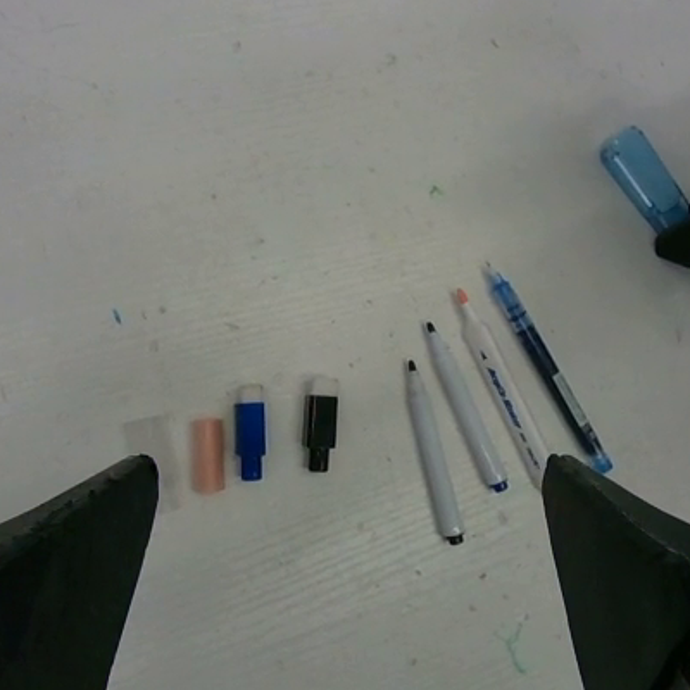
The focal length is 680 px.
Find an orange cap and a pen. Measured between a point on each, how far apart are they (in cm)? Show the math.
Orange cap: pixel (209, 426), depth ≈ 28.2 cm
Pen: pixel (506, 294), depth ≈ 33.3 cm
Difference across the image ≈ 14.5 cm
Depth difference = 33.3 − 28.2 = 5.1 cm
Distance = √(difference across the image² + depth difference²) = √(14.5² + 5.1²) = 15.4 cm
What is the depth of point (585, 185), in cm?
35.9
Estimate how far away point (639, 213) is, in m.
0.368
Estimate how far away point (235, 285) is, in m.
0.296
